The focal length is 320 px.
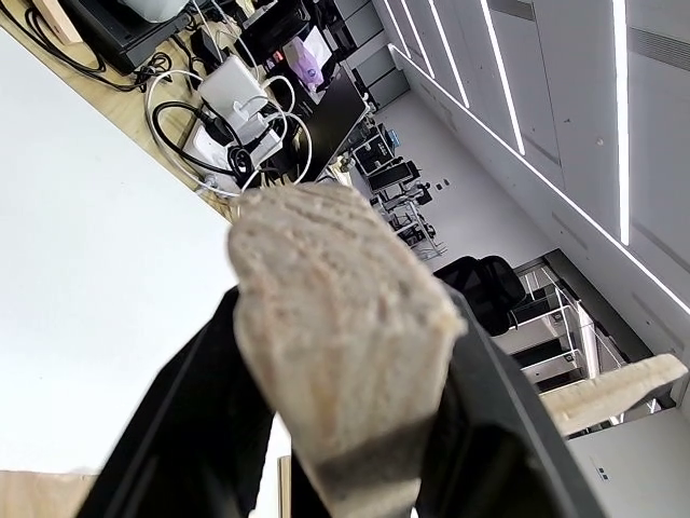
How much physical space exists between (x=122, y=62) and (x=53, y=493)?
0.432 meters

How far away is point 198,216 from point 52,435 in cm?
25.8

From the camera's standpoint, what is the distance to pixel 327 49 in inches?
41.05

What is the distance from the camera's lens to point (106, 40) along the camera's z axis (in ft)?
1.174

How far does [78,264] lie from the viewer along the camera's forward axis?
0.233 m

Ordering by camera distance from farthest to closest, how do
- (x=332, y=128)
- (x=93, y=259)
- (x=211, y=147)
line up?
1. (x=332, y=128)
2. (x=211, y=147)
3. (x=93, y=259)

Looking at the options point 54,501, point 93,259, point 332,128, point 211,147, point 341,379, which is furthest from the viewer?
point 332,128

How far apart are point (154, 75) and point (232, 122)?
113 millimetres

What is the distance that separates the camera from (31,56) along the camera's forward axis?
0.909 feet

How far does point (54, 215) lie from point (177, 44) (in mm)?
465

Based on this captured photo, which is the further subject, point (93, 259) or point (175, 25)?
point (175, 25)

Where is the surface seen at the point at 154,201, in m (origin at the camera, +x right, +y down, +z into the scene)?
(-0.191, -0.067, 0.331)

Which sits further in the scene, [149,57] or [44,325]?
[149,57]

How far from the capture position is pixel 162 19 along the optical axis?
1.372 feet

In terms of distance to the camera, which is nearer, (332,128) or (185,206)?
(185,206)

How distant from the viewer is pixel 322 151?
765 millimetres

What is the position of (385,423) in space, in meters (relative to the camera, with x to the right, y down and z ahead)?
(0.008, 0.028, 0.060)

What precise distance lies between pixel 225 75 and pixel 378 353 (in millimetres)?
530

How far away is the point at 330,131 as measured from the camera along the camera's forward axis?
772 millimetres

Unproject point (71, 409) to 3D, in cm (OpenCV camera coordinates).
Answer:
(-15.8, 8.2, 18.9)

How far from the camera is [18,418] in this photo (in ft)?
0.543

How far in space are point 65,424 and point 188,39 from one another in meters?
0.697

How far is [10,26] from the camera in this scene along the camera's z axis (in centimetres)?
27.6
